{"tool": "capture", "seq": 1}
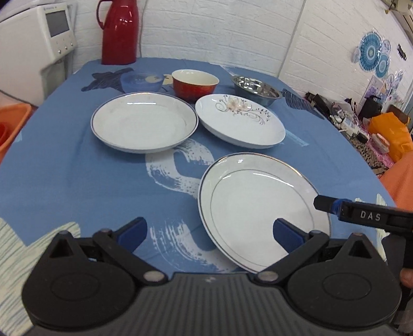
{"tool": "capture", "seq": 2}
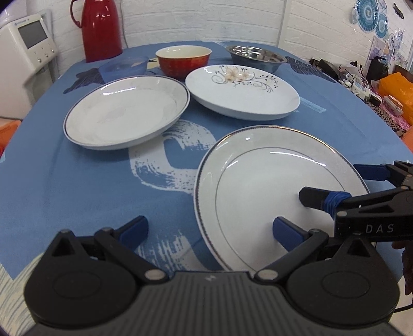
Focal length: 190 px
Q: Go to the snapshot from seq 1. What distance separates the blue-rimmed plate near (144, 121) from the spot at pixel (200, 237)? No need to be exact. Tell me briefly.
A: Approximately 0.22 metres.
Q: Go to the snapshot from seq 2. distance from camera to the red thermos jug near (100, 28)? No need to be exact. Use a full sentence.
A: The camera is 0.41 metres from the red thermos jug near (100, 28).
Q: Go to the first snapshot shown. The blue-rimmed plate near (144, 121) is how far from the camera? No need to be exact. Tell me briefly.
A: 0.32 metres, roughly.
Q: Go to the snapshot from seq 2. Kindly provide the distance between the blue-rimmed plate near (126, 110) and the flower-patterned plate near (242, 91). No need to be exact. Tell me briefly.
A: Just about 0.20 metres.
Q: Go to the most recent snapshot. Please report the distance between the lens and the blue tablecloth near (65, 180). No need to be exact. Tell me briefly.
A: Its depth is about 0.17 metres.
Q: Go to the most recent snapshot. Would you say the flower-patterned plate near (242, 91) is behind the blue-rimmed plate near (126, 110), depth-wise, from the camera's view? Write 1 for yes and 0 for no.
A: 1
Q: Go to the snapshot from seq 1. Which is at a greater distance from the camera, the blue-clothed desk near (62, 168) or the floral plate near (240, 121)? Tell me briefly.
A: I think the floral plate.
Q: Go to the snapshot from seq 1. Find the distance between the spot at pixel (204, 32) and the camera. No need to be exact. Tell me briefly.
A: Somewhere near 0.67 metres.
